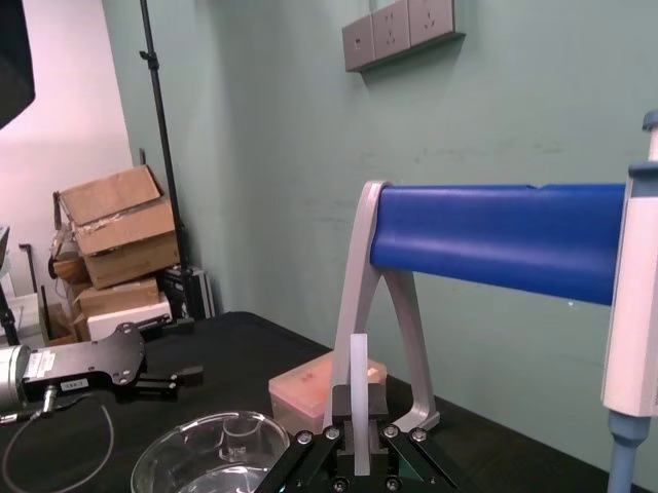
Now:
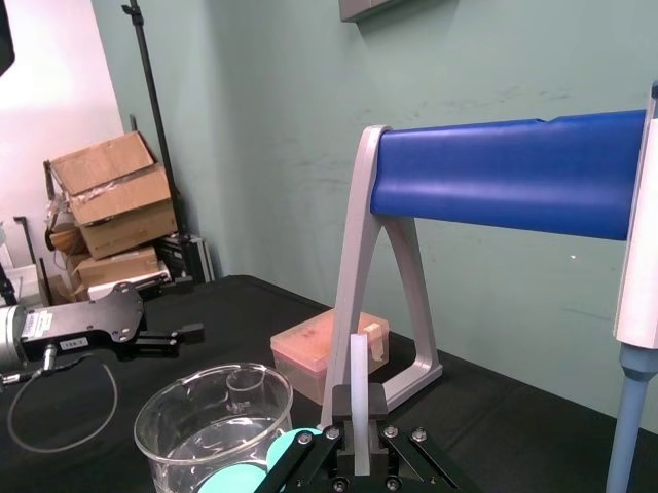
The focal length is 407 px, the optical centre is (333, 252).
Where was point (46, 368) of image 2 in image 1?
[46, 409]
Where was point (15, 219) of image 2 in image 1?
[21, 246]
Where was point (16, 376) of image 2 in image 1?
[14, 416]
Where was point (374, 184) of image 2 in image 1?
[374, 236]
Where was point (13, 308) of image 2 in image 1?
[18, 348]
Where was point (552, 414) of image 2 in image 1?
[550, 468]
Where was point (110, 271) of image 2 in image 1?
[111, 301]
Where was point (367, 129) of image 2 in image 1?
[368, 184]
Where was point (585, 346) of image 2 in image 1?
[585, 394]
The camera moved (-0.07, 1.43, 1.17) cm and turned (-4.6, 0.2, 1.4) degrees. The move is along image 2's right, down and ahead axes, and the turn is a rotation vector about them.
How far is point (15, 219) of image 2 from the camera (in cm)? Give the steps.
In image 1: (21, 246)
Lens distortion: small
Without the rotation = (21, 246) rotated by (4.6, -0.2, -1.4) degrees = (17, 221)
Parallax in x = 17 - 15 = 2 px, too small to triangulate
Estimated depth ≈ 216.7 cm
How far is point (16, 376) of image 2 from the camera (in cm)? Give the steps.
In image 1: (14, 416)
Lens distortion: small
Without the rotation = (14, 416) rotated by (4.6, -0.2, -1.4) degrees = (25, 387)
Parallax in y = 387 - 376 = 11 px
Pixels from centre = 387 - 252 = 135 px
Depth = (focal length · move down - pixels from centre · move ahead) / parallax = (407 · 1.43 - 135 · 1.17) / 11 = (582.01 - 157.95) / 11 = 424.06 / 11 = 38.6 cm
